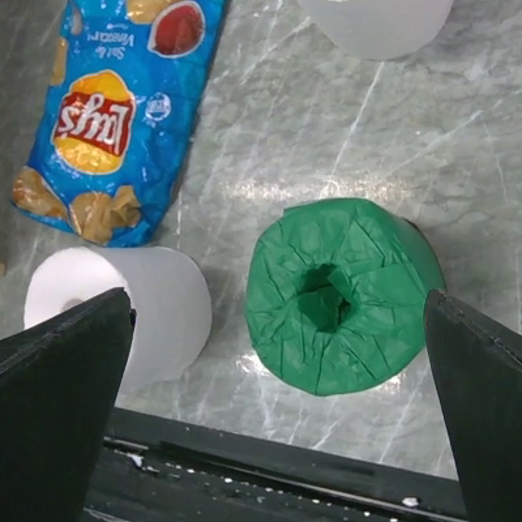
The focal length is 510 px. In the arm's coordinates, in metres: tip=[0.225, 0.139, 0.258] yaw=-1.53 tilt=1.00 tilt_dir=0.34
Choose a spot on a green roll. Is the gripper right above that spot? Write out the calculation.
Green roll: pixel (343, 272)
Spot straight below the gripper: (395, 287)
Error right in the picture ≈ -0.028 m
Error up in the picture ≈ 0.008 m
Picture right, in the arm's axes = (cos(yaw), sin(yaw)) = (cos(-1.53), sin(-1.53)) = (0.041, -0.999)
Picture up, in the arm's axes = (-sin(yaw), cos(yaw)) = (0.999, 0.041)
Move = error right × picture right + error up × picture up = -0.028 × (0.041, -0.999) + 0.008 × (0.999, 0.041) = (0.007, 0.028) m
Target = tip + move = (0.225, 0.139) + (0.007, 0.028) = (0.232, 0.167) m
Distance to move = √(0.007² + 0.028²) = 0.029 m
Lined up (within 0.02 m)? 0.029 ≥ 0.02, so no
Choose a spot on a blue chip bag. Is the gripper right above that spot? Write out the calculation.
Blue chip bag: pixel (144, 13)
Spot straight below the gripper: (395, 287)
Error right in the picture ≈ -0.249 m
Error up in the picture ≈ 0.242 m
Picture right, in the arm's axes = (cos(yaw), sin(yaw)) = (cos(-1.53), sin(-1.53)) = (0.041, -0.999)
Picture up, in the arm's axes = (-sin(yaw), cos(yaw)) = (0.999, 0.041)
Move = error right × picture right + error up × picture up = -0.249 × (0.041, -0.999) + 0.242 × (0.999, 0.041) = (0.232, 0.259) m
Target = tip + move = (0.225, 0.139) + (0.232, 0.259) = (0.457, 0.398) m
Distance to move = √(0.232² + 0.259²) = 0.348 m
Lined up (within 0.02 m)? 0.348 ≥ 0.02, so no
